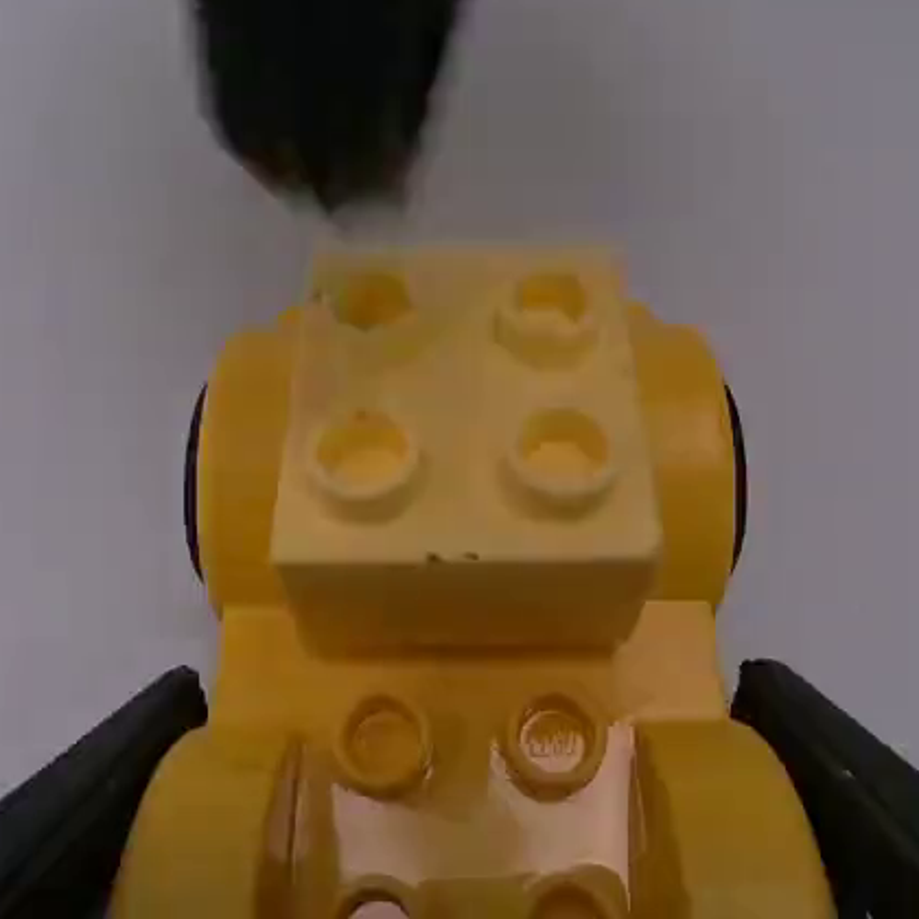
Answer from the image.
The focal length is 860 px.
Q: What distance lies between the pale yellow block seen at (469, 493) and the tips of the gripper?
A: around 0.034 metres
